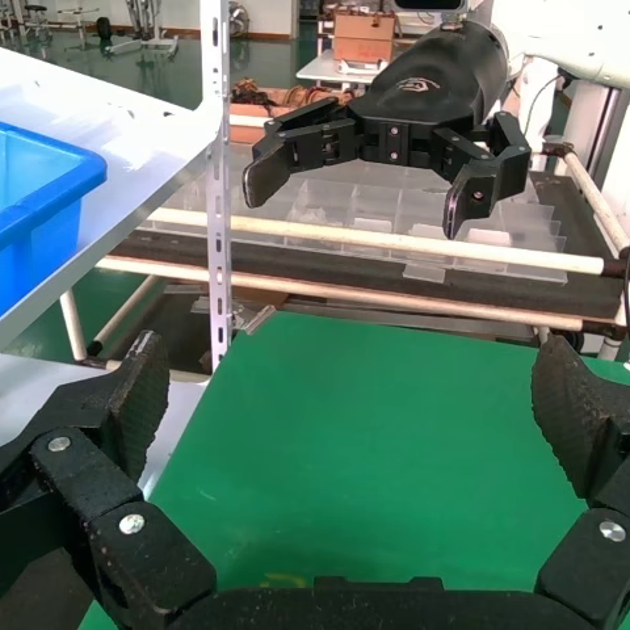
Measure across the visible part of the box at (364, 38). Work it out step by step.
Actual span ~ 35.0 cm
Opposite edges: (335, 37), (393, 39)
Span in pixels = sqrt((393 - 335)**2 + (39 - 37)**2) = 58 px
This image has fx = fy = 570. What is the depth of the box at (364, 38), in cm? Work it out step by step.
Depth = focal length * actual span / span in pixels = 570 * 35.0 / 58 = 344.0 cm
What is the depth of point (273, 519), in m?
0.55
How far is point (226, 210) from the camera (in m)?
0.68
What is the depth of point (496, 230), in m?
1.05
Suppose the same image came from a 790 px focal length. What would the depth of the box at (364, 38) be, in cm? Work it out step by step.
Depth = focal length * actual span / span in pixels = 790 * 35.0 / 58 = 476.7 cm
